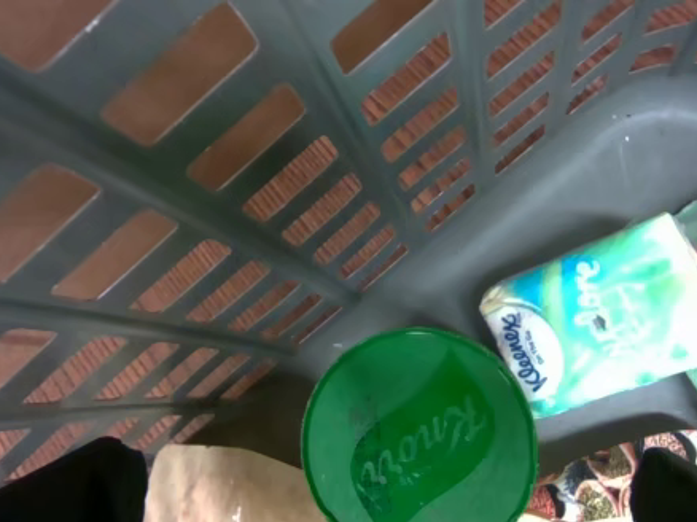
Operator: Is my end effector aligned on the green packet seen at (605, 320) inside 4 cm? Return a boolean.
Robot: false
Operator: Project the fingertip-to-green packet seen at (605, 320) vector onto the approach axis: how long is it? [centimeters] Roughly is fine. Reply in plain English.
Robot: The forward distance from the fingertips along the tool axis to the green packet seen at (605, 320) is 8 cm.
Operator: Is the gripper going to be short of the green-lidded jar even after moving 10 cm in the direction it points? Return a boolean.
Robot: false
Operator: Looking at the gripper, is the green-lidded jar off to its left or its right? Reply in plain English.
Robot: Aligning the TCP with the green-lidded jar requires a shift to the right.
